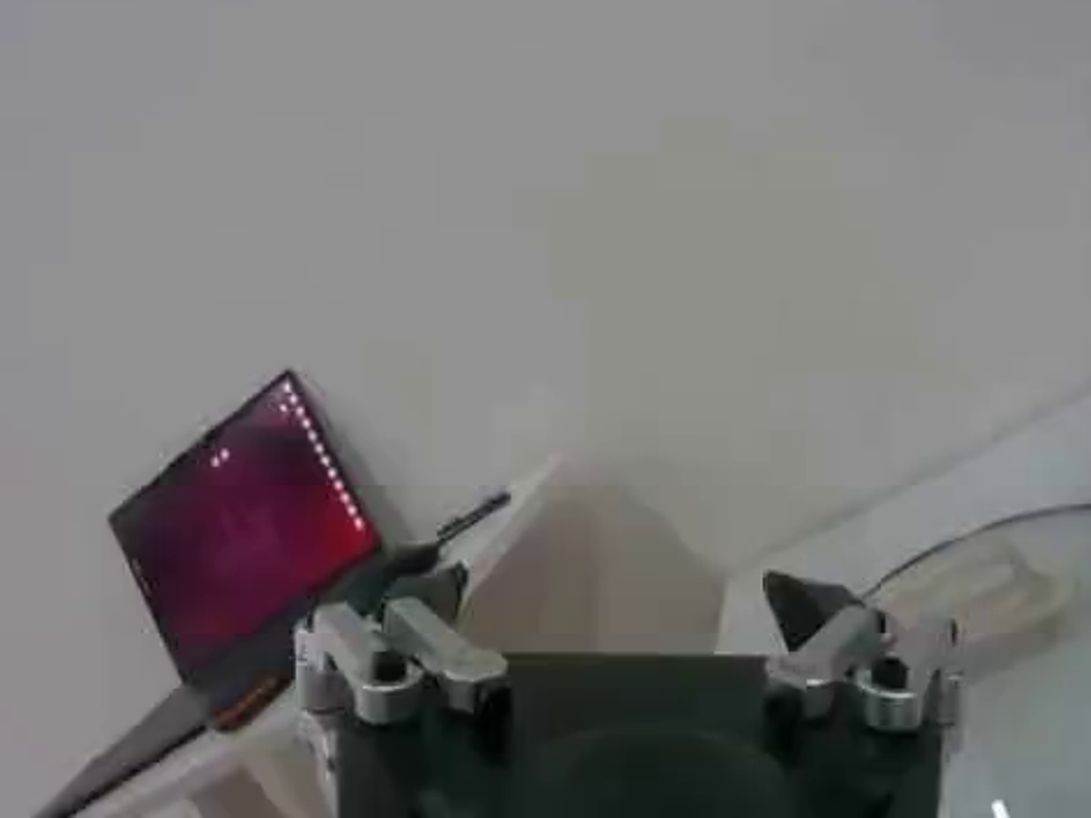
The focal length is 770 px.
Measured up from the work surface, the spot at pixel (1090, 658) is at 0.000 m.
